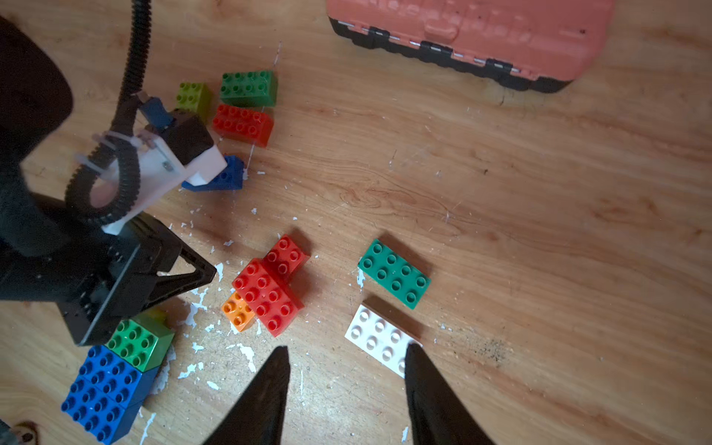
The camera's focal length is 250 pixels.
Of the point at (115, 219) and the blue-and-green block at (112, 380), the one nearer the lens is the point at (115, 219).
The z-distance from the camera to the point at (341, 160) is 289 mm.
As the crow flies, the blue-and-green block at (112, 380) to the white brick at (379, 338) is 257 mm.
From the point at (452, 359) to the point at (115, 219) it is 287 mm.
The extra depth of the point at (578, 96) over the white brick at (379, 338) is 34 mm.
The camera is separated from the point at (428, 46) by 257 mm.
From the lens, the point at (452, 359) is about 234 mm away.
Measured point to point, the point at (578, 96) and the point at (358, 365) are 344 mm apart.
